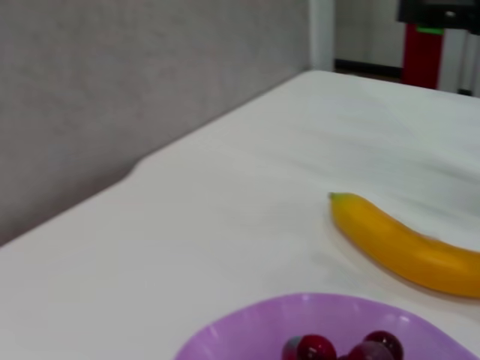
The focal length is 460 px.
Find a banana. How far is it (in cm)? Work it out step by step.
Pixel: (404, 244)
Edges: (392, 272), (412, 230)
Span in pixels = √((412 − 392)² + (272 − 230)²) = 47 px
Real span ≈ 4.3 cm
Depth = focal length × real span ÷ span in pixels = 460 × 4.3 ÷ 47 = 42.1 cm
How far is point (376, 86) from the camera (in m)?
0.740
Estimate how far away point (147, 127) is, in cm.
63.7
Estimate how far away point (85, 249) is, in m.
0.491
